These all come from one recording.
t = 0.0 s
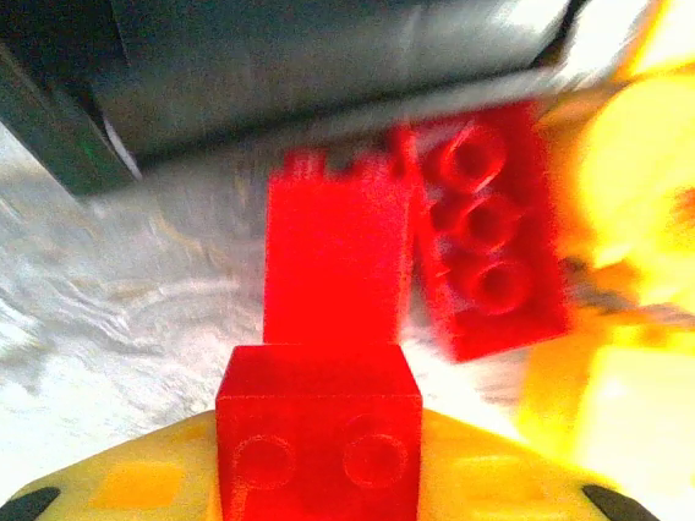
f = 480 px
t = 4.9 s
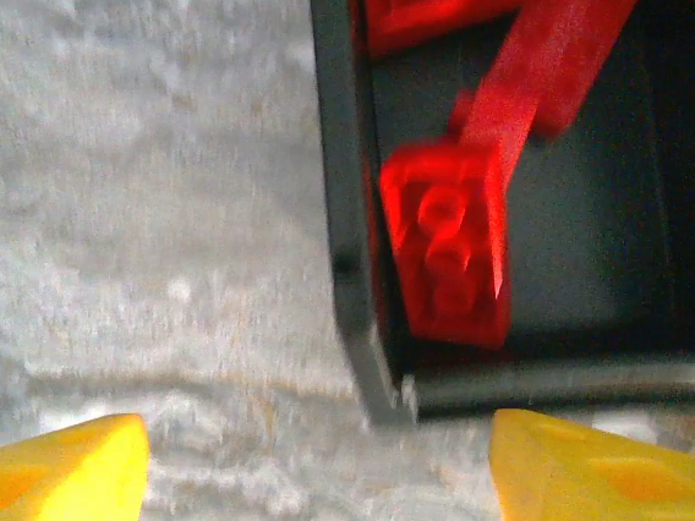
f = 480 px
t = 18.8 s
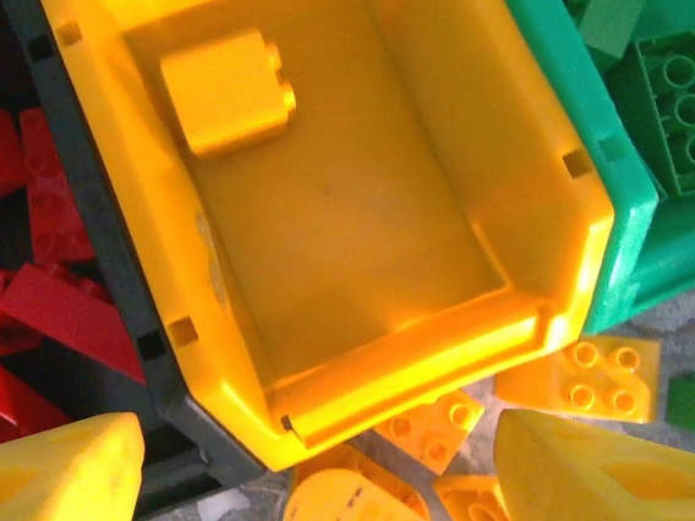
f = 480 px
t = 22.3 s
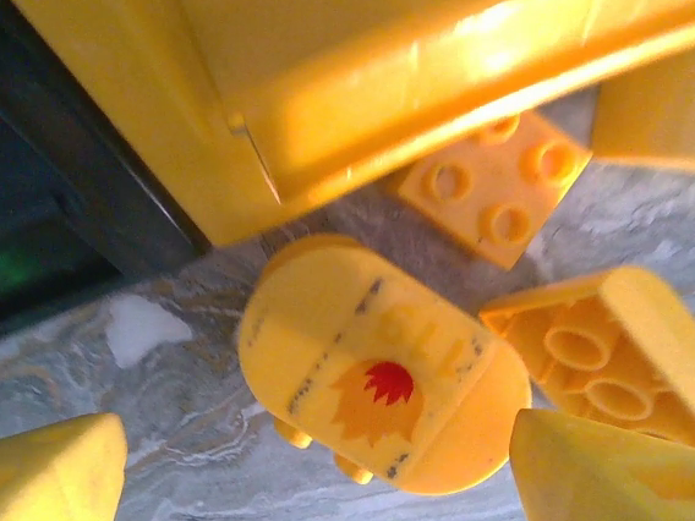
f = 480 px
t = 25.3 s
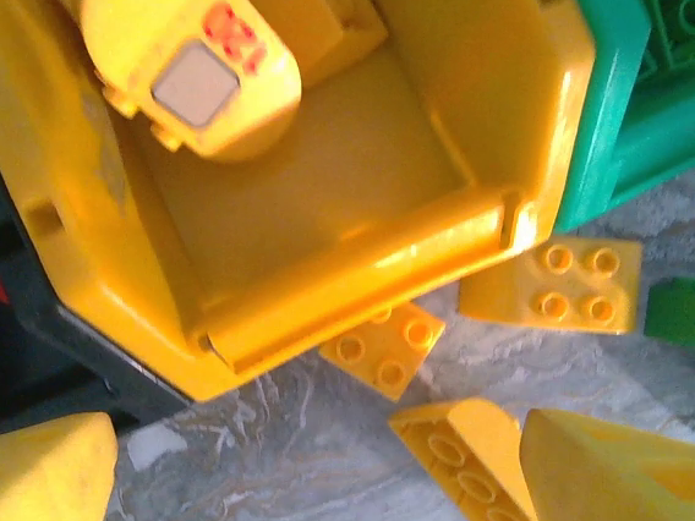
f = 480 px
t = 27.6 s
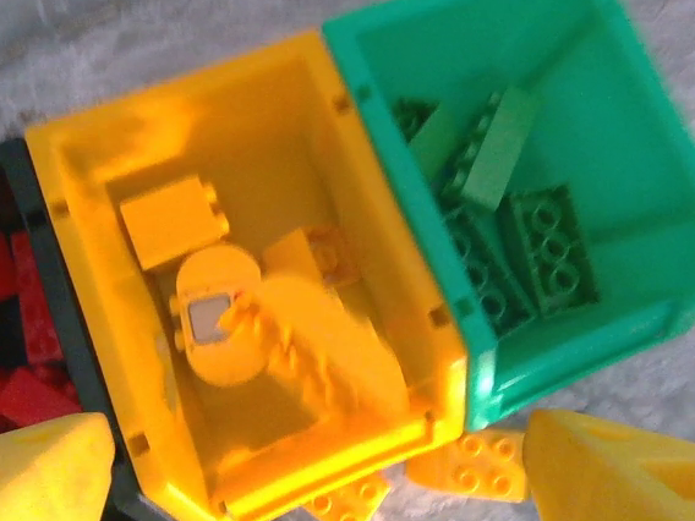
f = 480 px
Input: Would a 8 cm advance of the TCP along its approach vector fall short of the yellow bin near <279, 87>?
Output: yes
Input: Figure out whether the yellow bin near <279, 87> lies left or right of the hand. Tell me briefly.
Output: Left for the yellow bin near <279, 87>.
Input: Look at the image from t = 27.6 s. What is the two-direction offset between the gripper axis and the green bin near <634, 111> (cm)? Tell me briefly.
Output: About 13.3 cm right and 4.1 cm up.
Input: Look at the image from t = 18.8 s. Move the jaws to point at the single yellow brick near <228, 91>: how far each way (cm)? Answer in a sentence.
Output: 3.3 cm left and 5.1 cm up should do it.
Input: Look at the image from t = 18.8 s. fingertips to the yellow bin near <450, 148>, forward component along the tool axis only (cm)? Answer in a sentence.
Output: That'd be 12.0 cm.
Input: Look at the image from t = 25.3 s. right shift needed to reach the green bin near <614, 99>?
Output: yes
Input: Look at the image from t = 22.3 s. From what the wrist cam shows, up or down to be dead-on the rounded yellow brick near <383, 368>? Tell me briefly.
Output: Needs to go up.
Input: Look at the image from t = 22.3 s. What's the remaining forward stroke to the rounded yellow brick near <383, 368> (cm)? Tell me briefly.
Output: 0.8 cm ahead.
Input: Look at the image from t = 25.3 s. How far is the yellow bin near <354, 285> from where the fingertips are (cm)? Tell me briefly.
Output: About 5.1 cm.
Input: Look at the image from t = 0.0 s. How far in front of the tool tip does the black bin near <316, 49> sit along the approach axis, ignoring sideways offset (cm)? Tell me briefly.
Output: About 2.8 cm.
